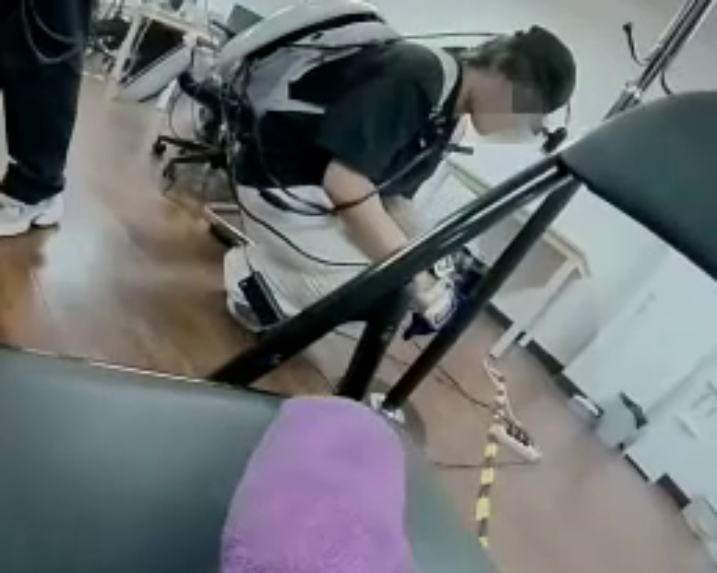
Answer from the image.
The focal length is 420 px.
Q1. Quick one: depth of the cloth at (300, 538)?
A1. About 8 cm.

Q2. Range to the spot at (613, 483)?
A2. About 182 cm.

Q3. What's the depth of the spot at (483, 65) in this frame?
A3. 88 cm.

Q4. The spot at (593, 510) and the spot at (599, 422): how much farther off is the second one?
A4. Just about 99 cm.

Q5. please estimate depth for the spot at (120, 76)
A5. Somewhere near 362 cm.

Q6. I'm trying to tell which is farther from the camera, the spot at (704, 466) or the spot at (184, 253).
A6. Probably the spot at (704, 466).

